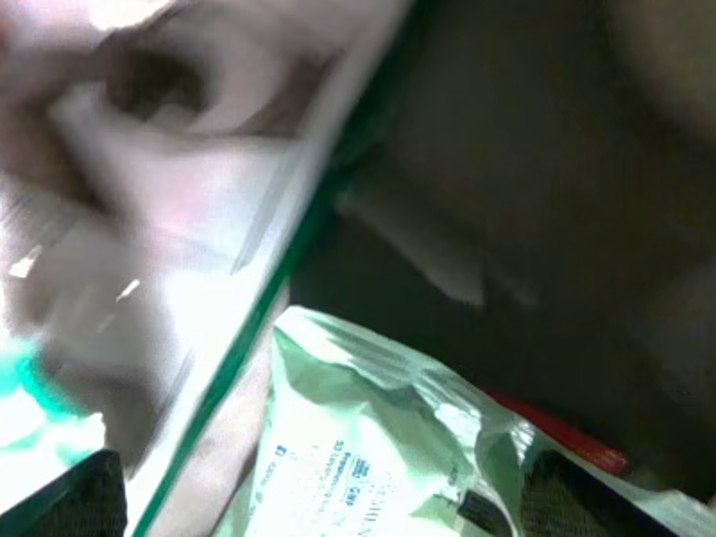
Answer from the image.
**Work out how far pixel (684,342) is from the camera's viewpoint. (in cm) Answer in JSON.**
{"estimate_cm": 15.1}

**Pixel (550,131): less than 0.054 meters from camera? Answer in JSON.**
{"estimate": false}

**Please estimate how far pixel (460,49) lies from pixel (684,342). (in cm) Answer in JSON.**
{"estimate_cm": 9.6}

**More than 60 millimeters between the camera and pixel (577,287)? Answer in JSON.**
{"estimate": true}

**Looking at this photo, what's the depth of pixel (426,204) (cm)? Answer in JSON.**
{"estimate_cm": 12.6}

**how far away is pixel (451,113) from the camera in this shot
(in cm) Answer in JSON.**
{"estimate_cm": 11.7}

